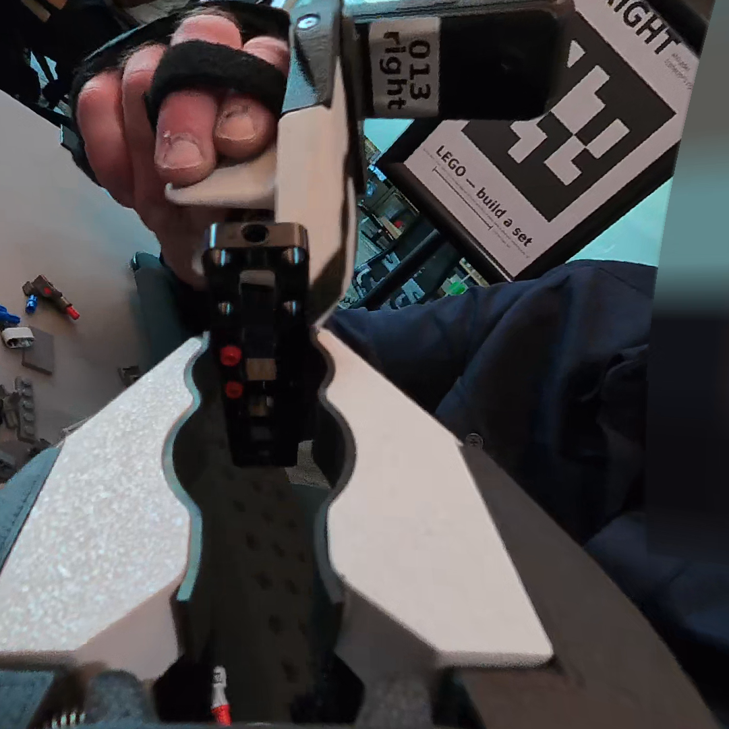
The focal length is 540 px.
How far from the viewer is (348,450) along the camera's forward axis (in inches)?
3.70

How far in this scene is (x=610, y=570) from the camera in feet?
1.142

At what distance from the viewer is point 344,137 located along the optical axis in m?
0.201

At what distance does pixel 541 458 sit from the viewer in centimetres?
41.7

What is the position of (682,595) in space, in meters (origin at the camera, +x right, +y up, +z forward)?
(0.167, -0.129, 0.330)

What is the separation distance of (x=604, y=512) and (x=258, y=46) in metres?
0.337

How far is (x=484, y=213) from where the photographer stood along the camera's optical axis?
70.9cm

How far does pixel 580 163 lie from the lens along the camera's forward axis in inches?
26.90

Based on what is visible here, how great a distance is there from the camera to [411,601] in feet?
0.226

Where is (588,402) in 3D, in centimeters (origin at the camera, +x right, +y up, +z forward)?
(15.0, -3.0, 42.0)

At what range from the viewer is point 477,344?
0.488 meters

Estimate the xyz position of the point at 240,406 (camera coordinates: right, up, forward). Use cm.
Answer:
(-3.2, -1.1, 13.0)

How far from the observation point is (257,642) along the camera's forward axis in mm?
231
